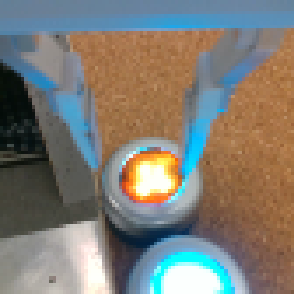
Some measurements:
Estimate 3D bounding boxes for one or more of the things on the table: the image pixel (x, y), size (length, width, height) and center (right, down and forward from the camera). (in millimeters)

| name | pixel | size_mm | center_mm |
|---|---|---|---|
| gray round container | [145, 222] | [65, 63, 40] | [2, 34, 250] |

